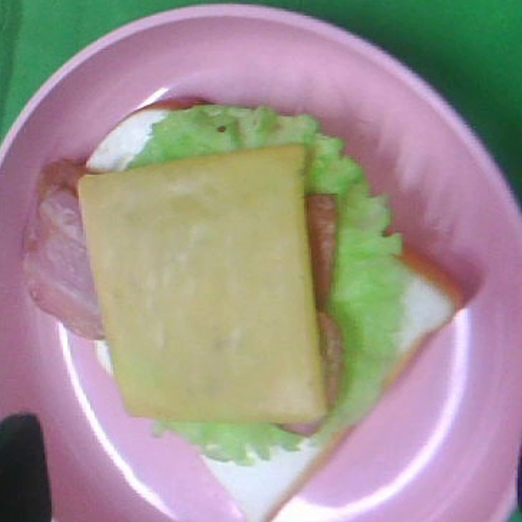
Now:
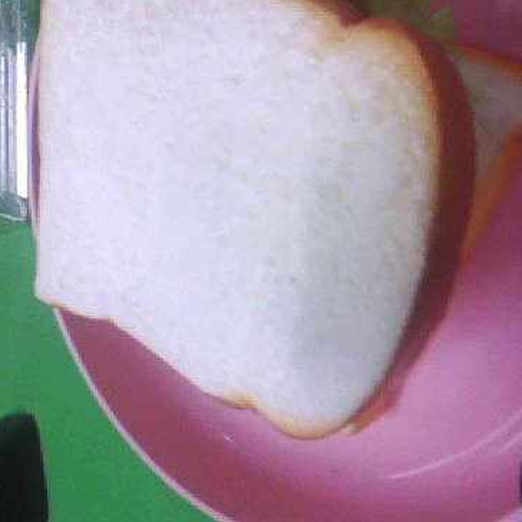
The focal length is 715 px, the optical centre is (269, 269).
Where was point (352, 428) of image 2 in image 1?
out of view
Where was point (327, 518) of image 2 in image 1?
out of view
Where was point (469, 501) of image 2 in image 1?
out of view
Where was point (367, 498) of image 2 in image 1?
out of view
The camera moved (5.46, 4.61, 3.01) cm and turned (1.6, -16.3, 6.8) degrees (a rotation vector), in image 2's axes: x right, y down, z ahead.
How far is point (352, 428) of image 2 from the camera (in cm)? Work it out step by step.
Match in image 1: out of view, so can't triangulate
Estimated depth ≈ 21.8 cm
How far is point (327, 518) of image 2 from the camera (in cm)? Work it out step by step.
Match in image 1: out of view, so can't triangulate
Estimated depth ≈ 21.4 cm
